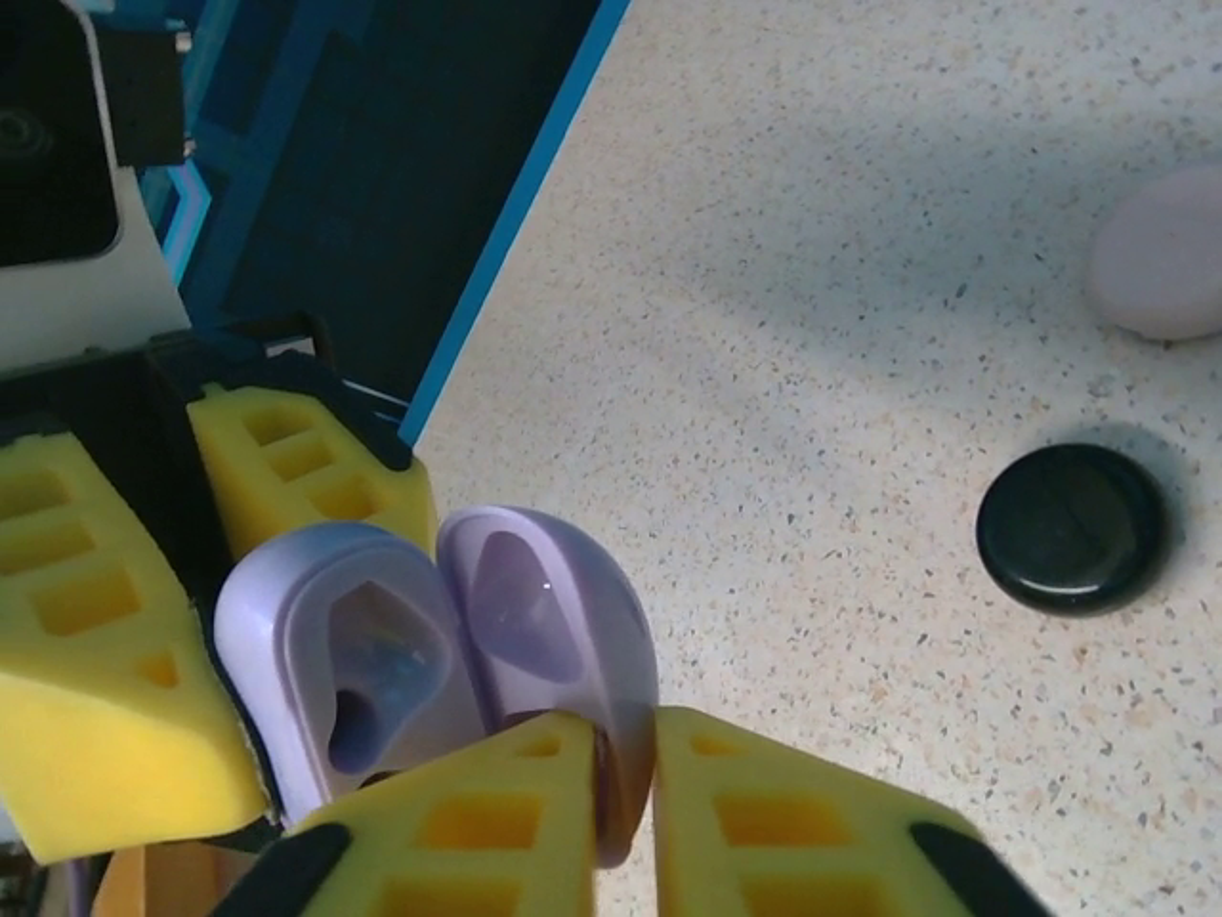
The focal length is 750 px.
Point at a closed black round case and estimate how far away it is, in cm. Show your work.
Location: (1070, 528)
Edges: (1073, 444), (1073, 614)
Span in pixels = 614 - 444 = 170 px
Physical span ~ 4.7 cm
Distance from the camera = focal length * physical span / span in pixels = 750 * 4.7 / 170 = 20.7 cm
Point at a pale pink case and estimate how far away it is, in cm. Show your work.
Location: (1161, 253)
Edges: (1154, 180), (1154, 339)
Span in pixels = 339 - 180 = 159 px
Physical span ~ 4.5 cm
Distance from the camera = focal length * physical span / span in pixels = 750 * 4.5 / 159 = 21.2 cm
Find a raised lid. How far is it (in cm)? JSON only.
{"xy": [556, 612], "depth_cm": 8.3}
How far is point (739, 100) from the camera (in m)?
0.408
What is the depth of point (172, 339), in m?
0.141
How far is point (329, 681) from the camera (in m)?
0.077
